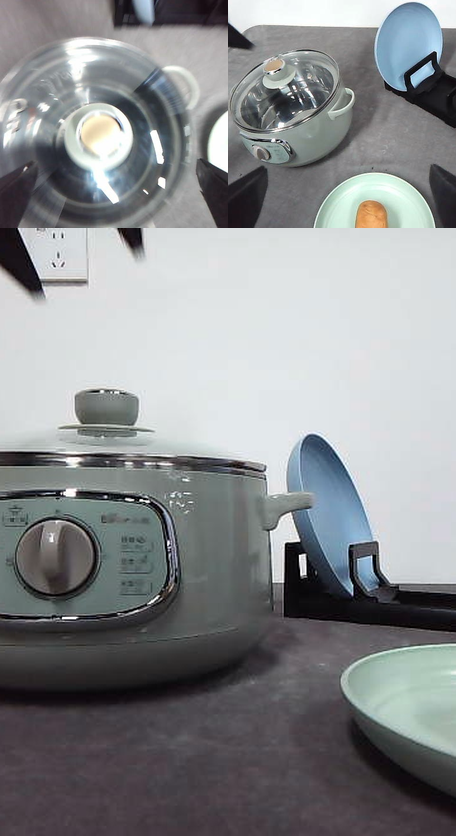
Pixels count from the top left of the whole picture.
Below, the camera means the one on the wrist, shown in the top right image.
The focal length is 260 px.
The depth of the point at <381, 92> is 68 cm.
Relative to the camera, the plate at <331, 225> sits at a depth of 47 cm.
The point at <350, 62> appears at a camera distance of 81 cm.
Comparing the point at <281, 26> with the point at <299, 99>, the object at greater depth is the point at <281, 26>.
The point at <402, 97> appears at a camera distance of 65 cm.
